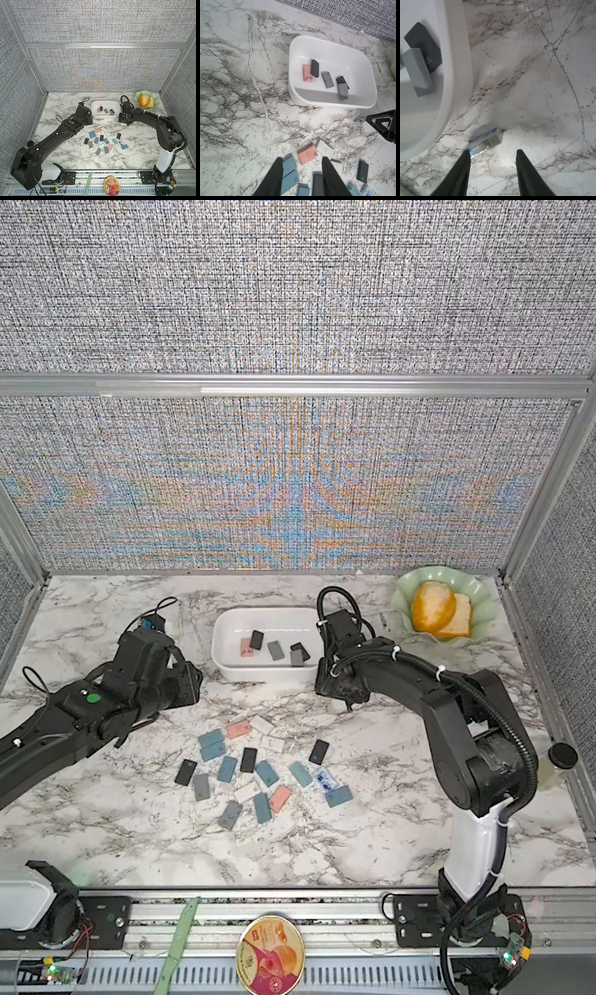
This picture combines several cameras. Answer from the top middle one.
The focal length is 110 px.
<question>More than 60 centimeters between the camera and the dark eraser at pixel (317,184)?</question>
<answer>No.</answer>
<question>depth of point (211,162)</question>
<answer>19.8 centimeters.</answer>
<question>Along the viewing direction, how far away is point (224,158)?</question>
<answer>20.5 centimeters.</answer>
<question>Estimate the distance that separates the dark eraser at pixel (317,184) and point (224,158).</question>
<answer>19.4 centimeters.</answer>
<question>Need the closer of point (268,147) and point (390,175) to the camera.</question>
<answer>Point (268,147).</answer>
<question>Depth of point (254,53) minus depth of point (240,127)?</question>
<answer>5.3 centimeters.</answer>
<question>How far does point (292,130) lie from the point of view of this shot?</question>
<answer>25.5 centimeters.</answer>
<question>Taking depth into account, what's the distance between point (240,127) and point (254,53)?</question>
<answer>17.0 centimeters.</answer>
